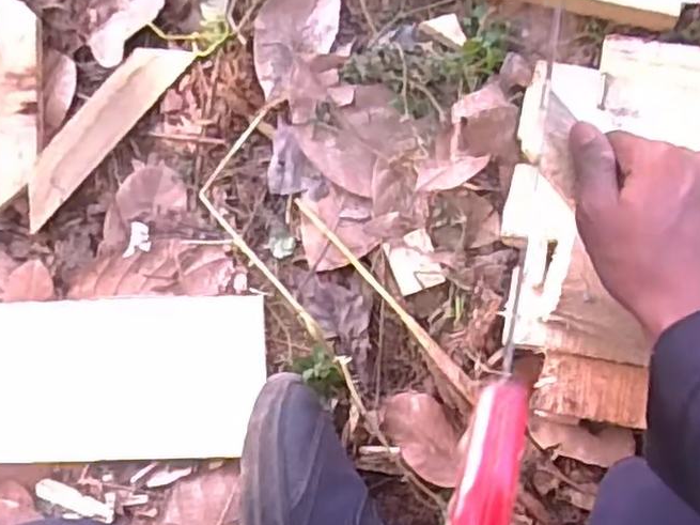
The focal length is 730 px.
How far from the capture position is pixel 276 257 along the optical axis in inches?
20.60

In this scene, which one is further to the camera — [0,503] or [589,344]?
[0,503]

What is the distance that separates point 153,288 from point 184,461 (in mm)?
123

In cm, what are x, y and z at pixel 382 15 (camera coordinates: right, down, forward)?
(2.3, -17.6, 52.2)

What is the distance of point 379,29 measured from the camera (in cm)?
52.1

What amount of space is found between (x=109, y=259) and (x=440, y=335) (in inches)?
9.69

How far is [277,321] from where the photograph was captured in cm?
51.9

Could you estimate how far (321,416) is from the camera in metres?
0.447

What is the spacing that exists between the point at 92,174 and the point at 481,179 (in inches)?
11.25

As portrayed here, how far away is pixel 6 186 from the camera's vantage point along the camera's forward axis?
1.811 ft

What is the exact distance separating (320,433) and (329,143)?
19.8 centimetres

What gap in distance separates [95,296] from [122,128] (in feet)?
0.401

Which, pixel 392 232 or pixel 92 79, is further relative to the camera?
pixel 92 79

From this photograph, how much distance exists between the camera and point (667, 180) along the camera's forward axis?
1.081ft

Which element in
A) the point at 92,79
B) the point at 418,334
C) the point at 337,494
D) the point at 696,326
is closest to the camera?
the point at 696,326

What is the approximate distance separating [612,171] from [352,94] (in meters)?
0.207

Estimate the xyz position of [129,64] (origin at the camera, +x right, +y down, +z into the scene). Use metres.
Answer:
(-0.154, -0.139, 0.533)

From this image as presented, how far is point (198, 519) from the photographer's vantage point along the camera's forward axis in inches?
19.82

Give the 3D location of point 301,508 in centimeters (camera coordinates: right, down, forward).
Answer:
(-2.7, 13.8, 41.6)

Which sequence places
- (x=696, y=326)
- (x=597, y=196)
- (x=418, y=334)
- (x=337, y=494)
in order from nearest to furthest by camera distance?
1. (x=696, y=326)
2. (x=597, y=196)
3. (x=337, y=494)
4. (x=418, y=334)

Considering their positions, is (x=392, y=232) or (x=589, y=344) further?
(x=392, y=232)

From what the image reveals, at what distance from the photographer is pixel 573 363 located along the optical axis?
452mm

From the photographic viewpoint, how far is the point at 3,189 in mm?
552
